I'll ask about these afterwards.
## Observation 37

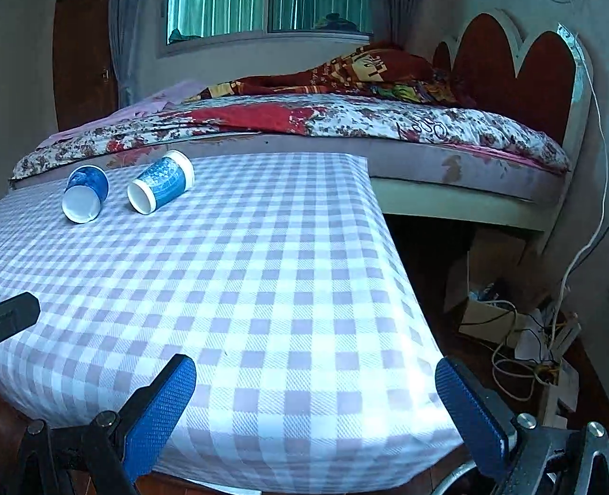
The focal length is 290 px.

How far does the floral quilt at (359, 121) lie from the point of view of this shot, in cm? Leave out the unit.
60.8

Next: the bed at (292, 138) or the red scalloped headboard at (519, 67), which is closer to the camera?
bed

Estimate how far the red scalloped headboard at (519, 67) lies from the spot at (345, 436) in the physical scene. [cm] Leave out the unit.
129.3

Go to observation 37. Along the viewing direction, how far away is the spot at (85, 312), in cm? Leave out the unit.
20.2

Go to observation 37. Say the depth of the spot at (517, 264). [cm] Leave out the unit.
78.9

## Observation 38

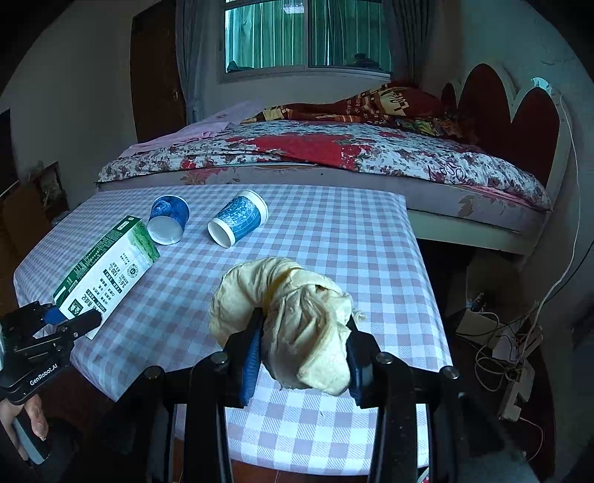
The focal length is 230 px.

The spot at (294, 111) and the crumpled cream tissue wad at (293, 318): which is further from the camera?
spot at (294, 111)

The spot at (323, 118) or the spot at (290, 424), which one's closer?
spot at (290, 424)

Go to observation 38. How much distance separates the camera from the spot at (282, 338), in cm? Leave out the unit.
8.9

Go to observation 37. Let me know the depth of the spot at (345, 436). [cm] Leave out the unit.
13.2

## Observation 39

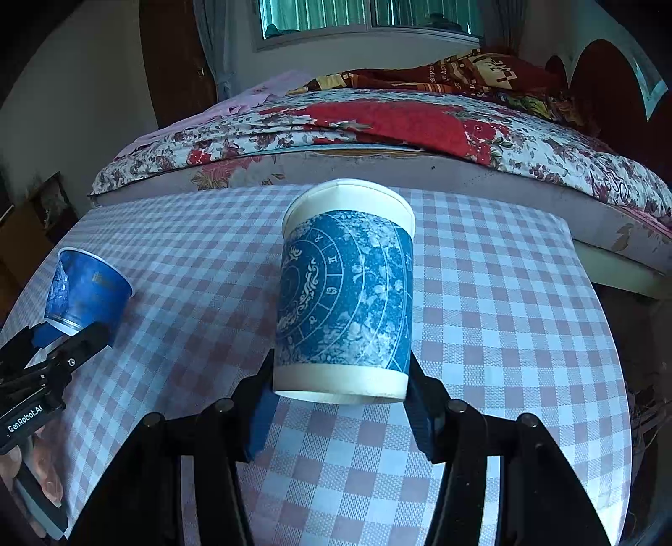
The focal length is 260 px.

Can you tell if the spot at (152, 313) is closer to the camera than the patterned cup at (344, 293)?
No.

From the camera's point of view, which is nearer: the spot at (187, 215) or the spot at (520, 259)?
spot at (520, 259)

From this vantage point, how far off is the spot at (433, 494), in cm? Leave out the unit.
9.5

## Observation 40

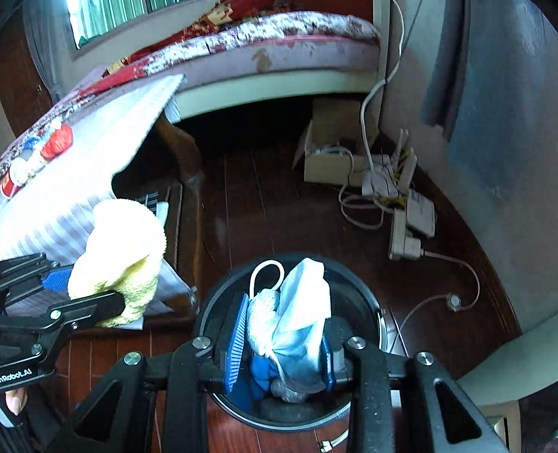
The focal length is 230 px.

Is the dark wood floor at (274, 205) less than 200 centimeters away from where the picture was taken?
Yes.

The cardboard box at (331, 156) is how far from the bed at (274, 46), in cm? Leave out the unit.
39.8

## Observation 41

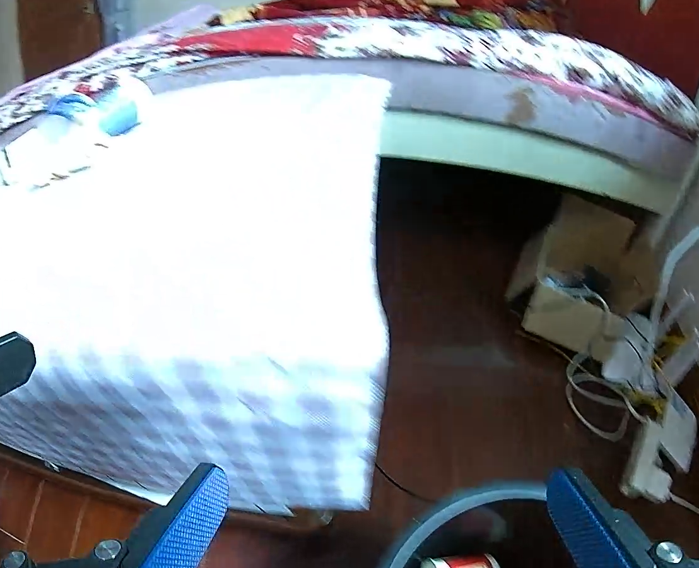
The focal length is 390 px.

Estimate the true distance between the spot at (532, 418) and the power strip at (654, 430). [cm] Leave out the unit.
23.1

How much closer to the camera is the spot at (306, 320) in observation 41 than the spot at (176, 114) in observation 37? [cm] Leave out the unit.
50.4

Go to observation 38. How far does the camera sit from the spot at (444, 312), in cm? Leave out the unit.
71.0

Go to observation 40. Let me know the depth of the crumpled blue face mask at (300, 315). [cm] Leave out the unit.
8.3

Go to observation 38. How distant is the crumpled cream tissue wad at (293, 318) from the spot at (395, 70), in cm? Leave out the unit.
208.2

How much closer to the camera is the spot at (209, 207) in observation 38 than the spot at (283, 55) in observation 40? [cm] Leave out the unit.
11.3

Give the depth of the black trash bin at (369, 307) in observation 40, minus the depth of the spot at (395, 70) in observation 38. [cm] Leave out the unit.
-99.9

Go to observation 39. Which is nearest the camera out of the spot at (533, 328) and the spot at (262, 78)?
spot at (533, 328)

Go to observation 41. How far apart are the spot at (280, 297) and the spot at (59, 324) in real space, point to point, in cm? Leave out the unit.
12.2

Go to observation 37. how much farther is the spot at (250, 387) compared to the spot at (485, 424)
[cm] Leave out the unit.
9.1

